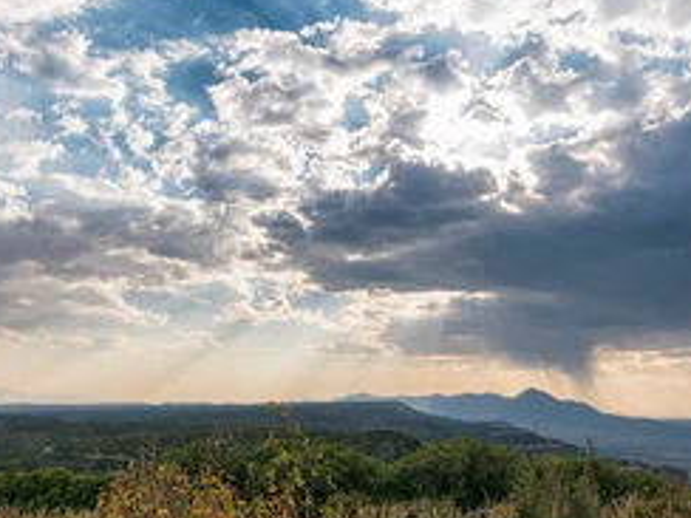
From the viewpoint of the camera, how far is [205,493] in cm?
460

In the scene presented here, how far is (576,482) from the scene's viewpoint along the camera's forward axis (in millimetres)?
13708

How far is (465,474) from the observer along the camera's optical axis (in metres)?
19.6

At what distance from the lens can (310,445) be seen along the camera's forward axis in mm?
6749

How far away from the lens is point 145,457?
198 inches

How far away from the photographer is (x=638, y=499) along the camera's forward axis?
14.9m

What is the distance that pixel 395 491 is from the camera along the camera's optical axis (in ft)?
64.8

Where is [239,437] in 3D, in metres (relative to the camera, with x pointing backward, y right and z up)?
(-10.63, -1.38, -2.40)

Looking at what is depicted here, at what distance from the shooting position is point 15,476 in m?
23.4

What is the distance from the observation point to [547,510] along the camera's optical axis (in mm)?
11902

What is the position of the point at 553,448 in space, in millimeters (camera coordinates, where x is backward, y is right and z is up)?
(-21976, 5846, -5382)
